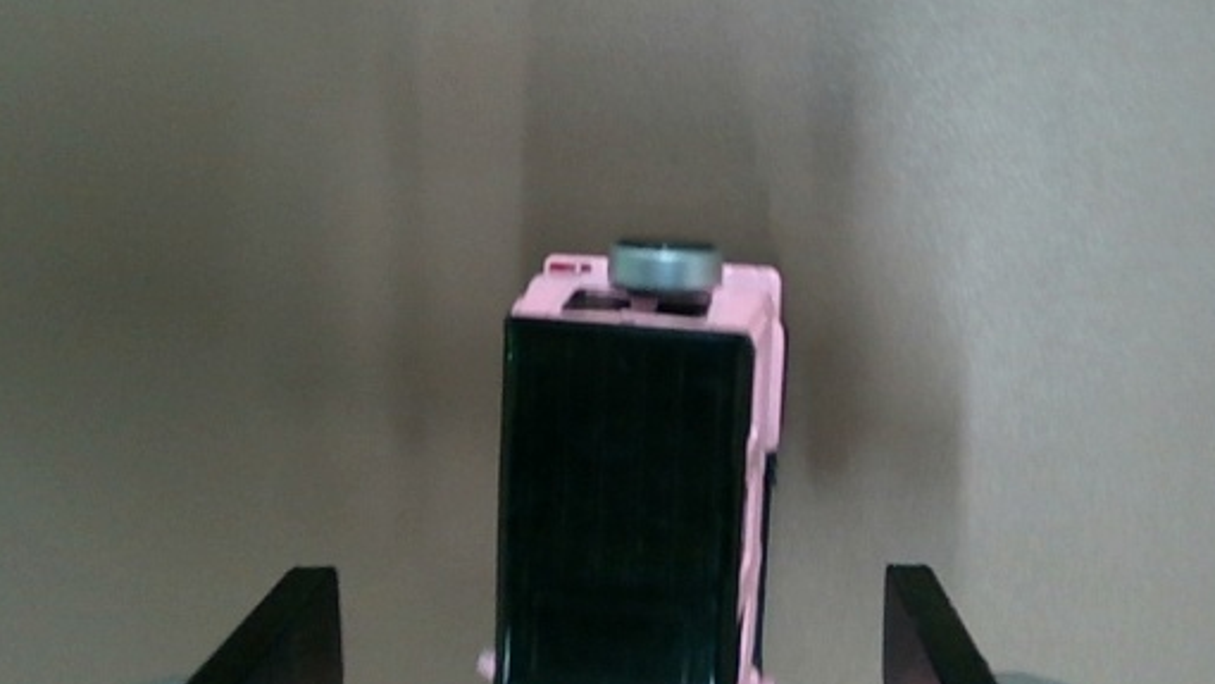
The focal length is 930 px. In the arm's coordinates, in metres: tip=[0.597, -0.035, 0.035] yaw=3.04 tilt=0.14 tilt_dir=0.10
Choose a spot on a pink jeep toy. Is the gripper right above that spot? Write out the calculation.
Pink jeep toy: at (630, 546)
Going straight down, the gripper lands at: (614, 583)
Error right in the image ≈ 0.007 m
Error up in the image ≈ 0.016 m
Image right, in the arm's axes = (cos(yaw), sin(yaw)) = (cos(3.04), sin(3.04)) = (-0.995, 0.101)
Image up, in the arm's axes = (-sin(yaw), cos(yaw)) = (-0.101, -0.995)
Move = error right × image right + error up × image up = 0.007 × (-0.995, 0.101) + 0.016 × (-0.101, -0.995) = (-0.009, -0.015) m
New position = tip + move = (0.597, -0.035) + (-0.009, -0.015) = (0.588, -0.050) m
Length of the move = √((-0.009)² + (-0.015)²) = 0.017 m
Lined up (within 0.02 m)? 0.017 < 0.02, so yes
